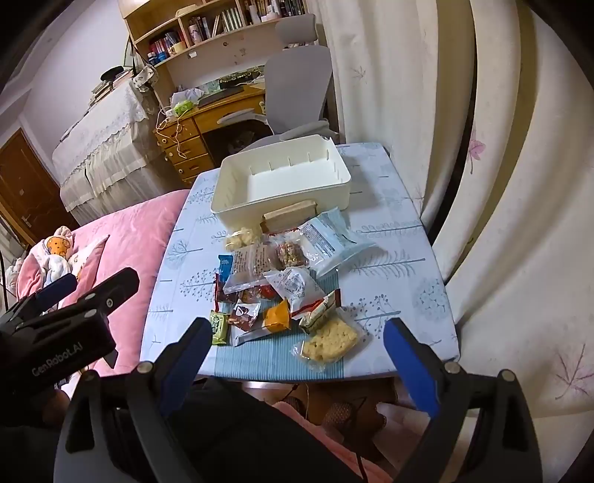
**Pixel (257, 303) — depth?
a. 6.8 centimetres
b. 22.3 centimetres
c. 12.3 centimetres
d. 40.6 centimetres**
d

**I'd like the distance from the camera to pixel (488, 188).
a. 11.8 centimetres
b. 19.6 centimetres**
b

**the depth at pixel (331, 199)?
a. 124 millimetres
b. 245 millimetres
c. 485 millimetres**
c

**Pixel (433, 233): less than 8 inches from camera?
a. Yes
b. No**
b

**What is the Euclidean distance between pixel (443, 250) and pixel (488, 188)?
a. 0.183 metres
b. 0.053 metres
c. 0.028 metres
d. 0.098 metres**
a

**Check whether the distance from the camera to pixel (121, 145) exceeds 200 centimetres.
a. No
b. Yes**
a

